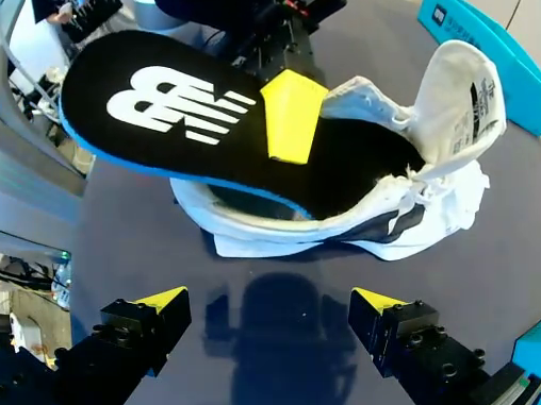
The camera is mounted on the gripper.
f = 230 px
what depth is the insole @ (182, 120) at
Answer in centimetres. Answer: The insole @ (182, 120) sits about 7.2 cm away.
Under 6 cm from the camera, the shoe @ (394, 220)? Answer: No.
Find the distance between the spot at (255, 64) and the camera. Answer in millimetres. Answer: It's about 109 mm away.
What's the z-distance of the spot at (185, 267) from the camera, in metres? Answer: Somewhere near 0.199 m.
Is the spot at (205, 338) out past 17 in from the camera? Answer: No.
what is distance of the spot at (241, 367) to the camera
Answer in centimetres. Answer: The depth is 16.4 cm.
